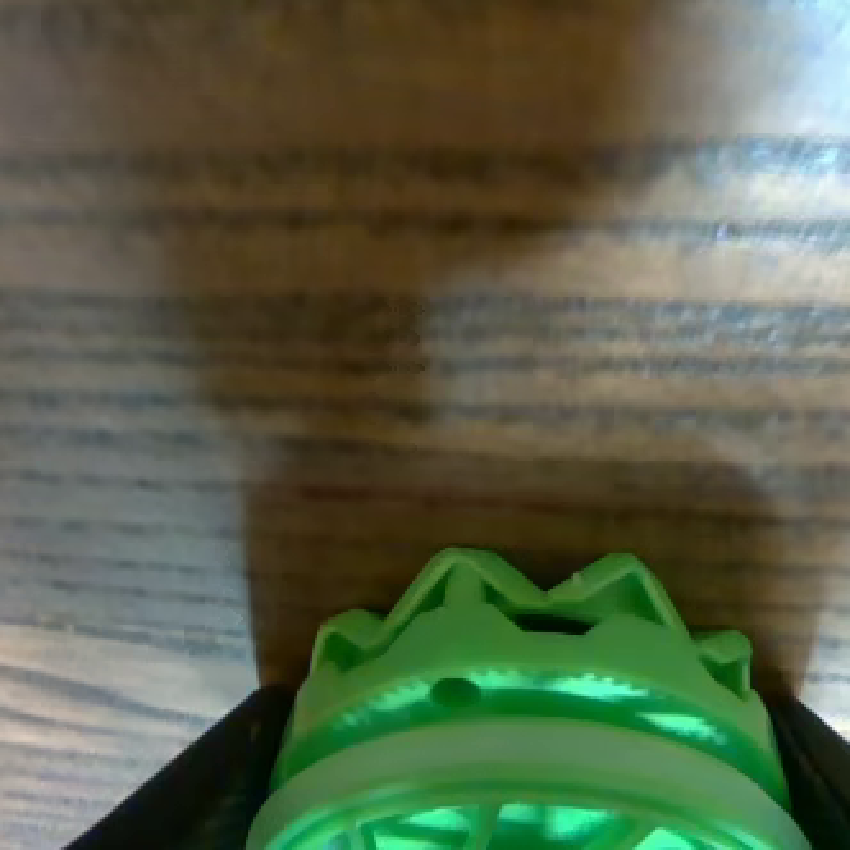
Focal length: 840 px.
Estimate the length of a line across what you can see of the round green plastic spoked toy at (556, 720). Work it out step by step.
Real size ≈ 4.5 cm
Edge pixels: (290, 720), (766, 720)
Apparent size = 766 − 290 = 476 px
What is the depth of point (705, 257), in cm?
6.4
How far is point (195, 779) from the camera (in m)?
0.07
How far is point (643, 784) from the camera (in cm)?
6.7
